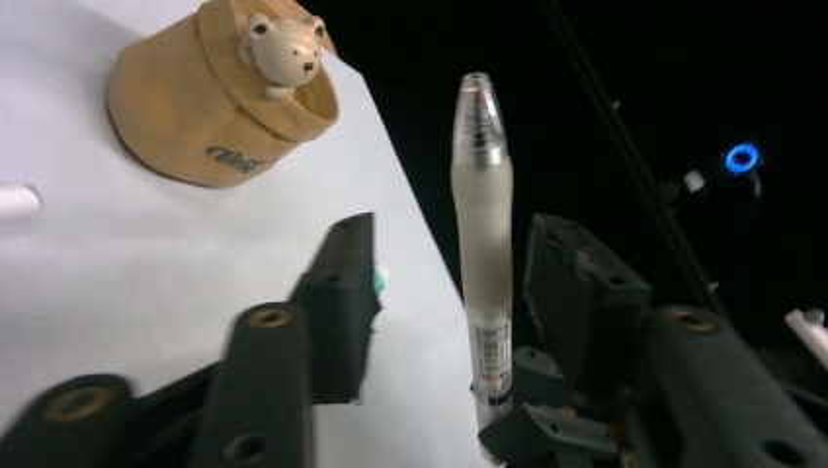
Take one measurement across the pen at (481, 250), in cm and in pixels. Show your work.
True size: about 1.1 cm
Edge pixels: (461, 250), (510, 250)
Size in pixels = 510 - 461 = 49 px
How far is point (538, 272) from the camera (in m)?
0.099
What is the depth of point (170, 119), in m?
0.185
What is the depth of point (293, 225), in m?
0.289
